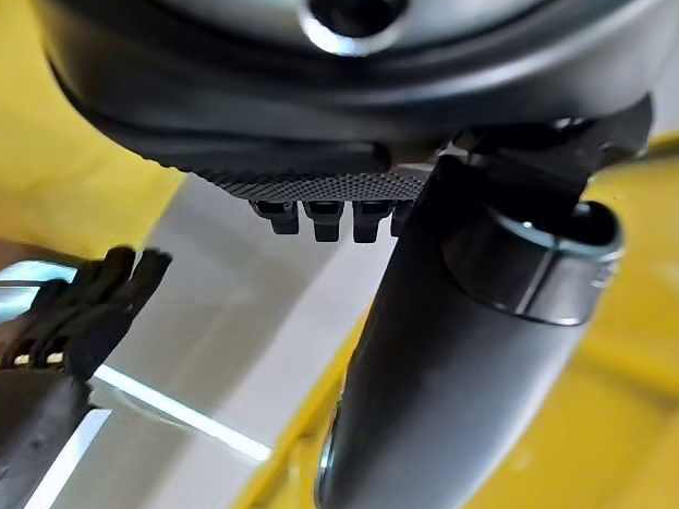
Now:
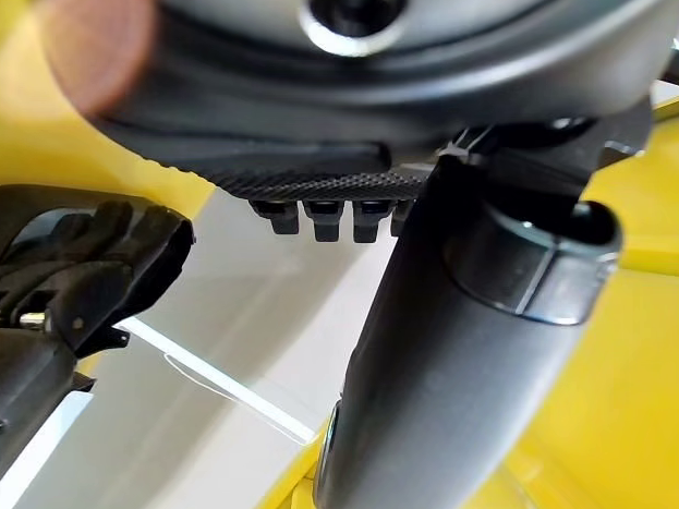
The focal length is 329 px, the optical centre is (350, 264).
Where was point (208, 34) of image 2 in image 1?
on the gripper
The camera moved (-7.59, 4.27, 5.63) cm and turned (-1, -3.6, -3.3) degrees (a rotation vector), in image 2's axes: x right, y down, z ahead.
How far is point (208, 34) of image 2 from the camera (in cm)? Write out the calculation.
Same point in image 1: it moves with the camera, so can't triangulate
Depth ≈ 4.2 cm
